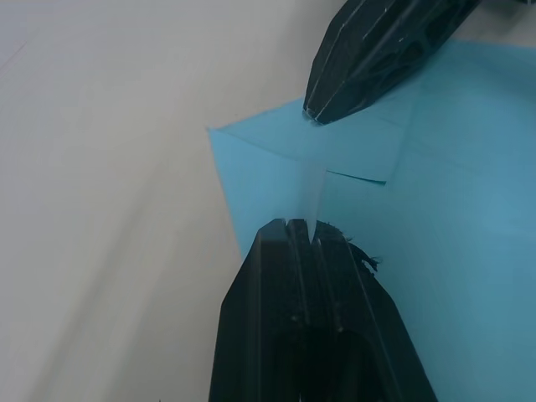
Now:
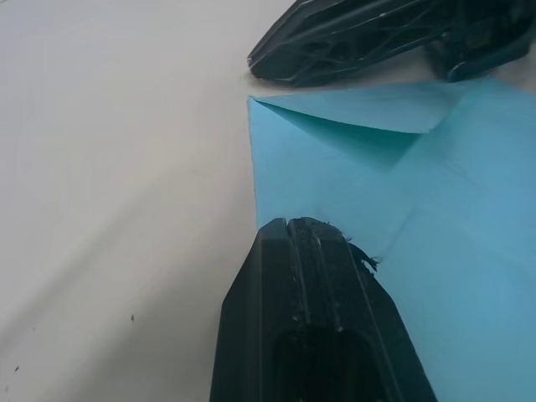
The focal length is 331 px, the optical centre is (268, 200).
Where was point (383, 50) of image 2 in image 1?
moved
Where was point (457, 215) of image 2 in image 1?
[411, 202]
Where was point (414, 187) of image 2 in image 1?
[360, 186]
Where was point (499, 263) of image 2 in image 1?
[462, 242]
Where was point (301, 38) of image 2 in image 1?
moved
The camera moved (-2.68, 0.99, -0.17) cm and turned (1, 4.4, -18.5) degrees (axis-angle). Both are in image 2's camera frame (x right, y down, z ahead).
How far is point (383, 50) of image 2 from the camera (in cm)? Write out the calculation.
Match in image 1: it moved, so can't triangulate
Depth ≈ 11.2 cm
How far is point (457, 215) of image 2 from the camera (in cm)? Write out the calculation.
Match in image 1: (411, 202)
Lens distortion: small
Without the rotation = (411, 202) rotated by (-1, -4.4, 18.5) degrees = (374, 248)
Parallax in x = 374 - 457 = -83 px
Pixels from centre = 374 - 268 = 106 px
Depth = (focal length × move right - pixels from centre × move ahead) / parallax = (331 × (-2.68) - 106 × (-0.17)) / (-83) = (-887.08 - (-18.02)) / (-83) = -869.06 / (-83) = 10.5 cm
